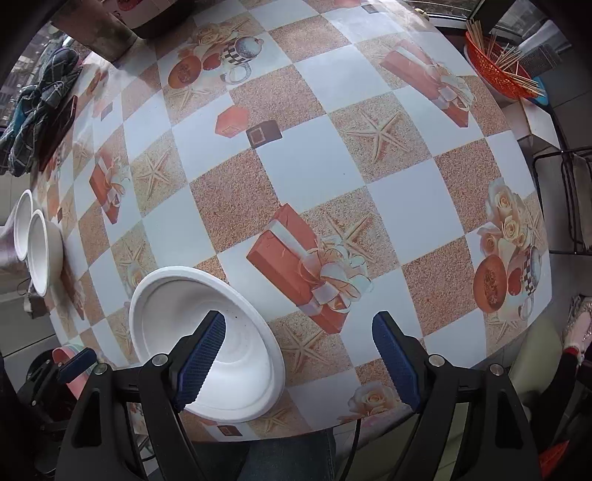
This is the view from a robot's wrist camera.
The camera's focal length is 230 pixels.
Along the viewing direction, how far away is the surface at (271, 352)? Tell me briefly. Close to 0.142 m.
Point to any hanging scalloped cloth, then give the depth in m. I can't see the hanging scalloped cloth here.
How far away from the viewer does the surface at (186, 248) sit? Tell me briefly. Roughly 0.196 m.
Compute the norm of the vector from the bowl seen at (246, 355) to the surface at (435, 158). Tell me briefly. The distance is about 0.241 m.
